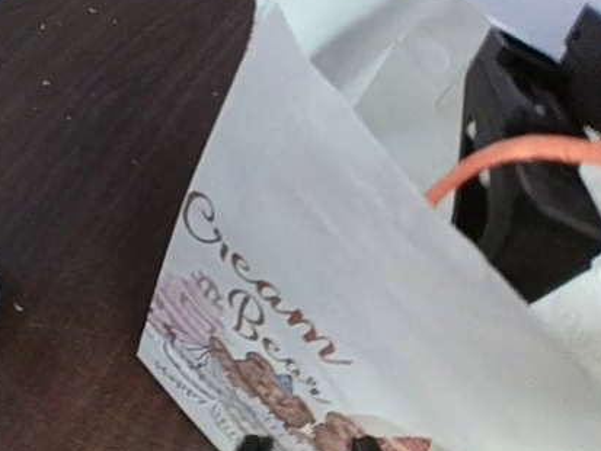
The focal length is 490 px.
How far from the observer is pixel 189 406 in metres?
0.305

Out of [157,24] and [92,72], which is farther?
[157,24]

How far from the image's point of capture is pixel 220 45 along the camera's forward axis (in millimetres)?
487

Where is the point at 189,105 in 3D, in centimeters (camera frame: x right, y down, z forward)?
(-10.5, -11.3, 44.6)

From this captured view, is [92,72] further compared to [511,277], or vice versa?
[92,72]

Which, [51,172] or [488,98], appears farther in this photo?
[51,172]

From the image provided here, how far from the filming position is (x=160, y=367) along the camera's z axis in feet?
1.006

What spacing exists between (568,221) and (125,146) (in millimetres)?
401

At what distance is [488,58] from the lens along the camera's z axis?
109mm

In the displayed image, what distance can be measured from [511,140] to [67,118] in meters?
0.423

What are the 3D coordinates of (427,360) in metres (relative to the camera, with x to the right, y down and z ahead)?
(0.036, 0.038, 0.132)

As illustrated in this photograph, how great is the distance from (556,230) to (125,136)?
0.405 meters

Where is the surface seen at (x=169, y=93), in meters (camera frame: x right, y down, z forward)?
(-0.126, -0.126, 0.448)

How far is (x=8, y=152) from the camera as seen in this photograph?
0.387 meters

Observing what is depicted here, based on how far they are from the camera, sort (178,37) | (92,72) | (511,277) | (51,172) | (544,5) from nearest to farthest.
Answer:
(511,277)
(51,172)
(92,72)
(178,37)
(544,5)

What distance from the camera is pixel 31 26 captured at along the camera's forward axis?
450 mm

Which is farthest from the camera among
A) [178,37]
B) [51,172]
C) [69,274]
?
[178,37]

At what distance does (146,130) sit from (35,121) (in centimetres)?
11.0

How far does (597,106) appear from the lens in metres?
0.095

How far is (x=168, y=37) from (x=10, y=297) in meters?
0.305

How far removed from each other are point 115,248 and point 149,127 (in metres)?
0.121

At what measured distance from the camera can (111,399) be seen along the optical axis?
32.6 centimetres

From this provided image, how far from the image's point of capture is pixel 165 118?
435 millimetres
